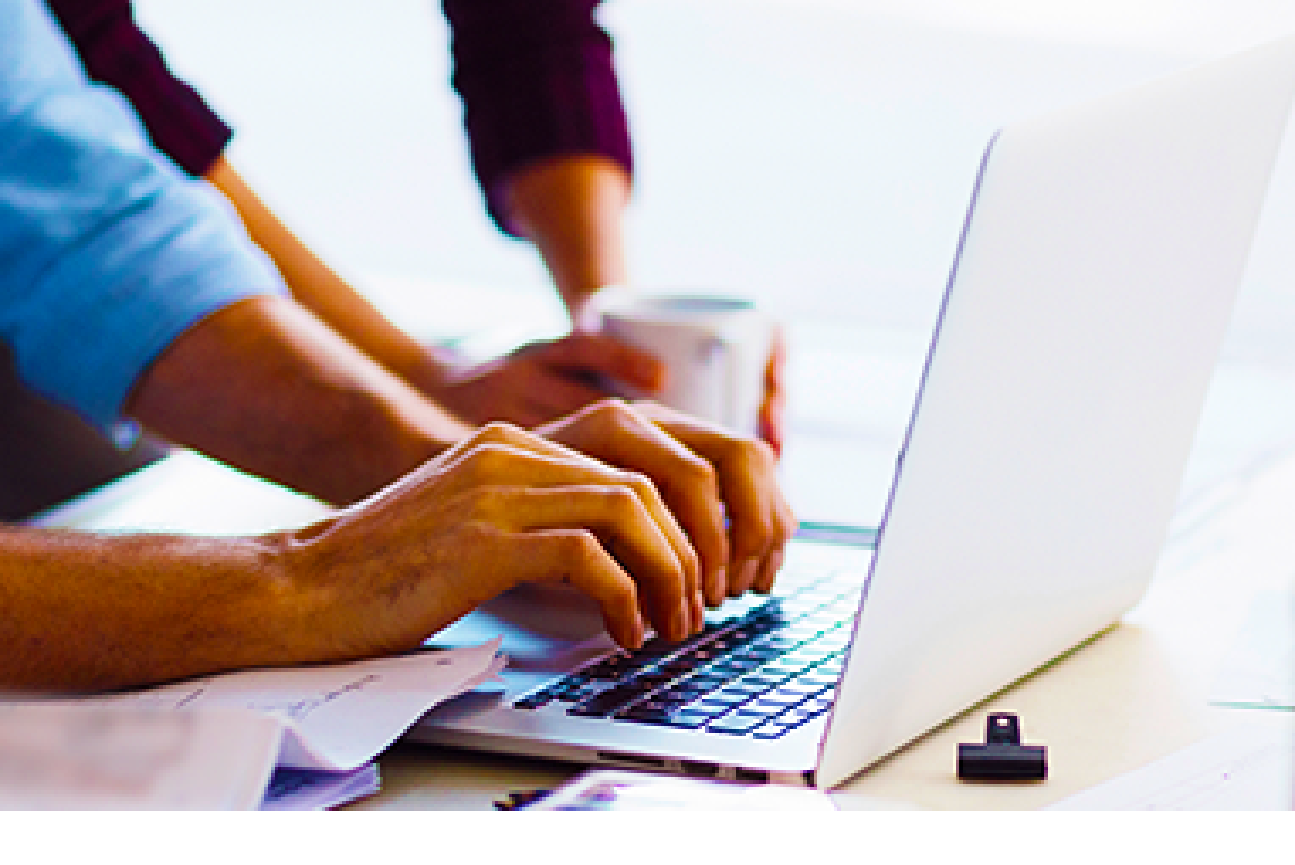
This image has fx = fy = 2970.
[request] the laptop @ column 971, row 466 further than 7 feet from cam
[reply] No
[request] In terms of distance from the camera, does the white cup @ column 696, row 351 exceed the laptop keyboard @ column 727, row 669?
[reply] Yes
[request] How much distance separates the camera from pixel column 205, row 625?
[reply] 4 feet
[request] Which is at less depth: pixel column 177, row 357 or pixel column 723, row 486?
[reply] Pixel column 723, row 486
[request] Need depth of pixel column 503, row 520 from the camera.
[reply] 4 feet
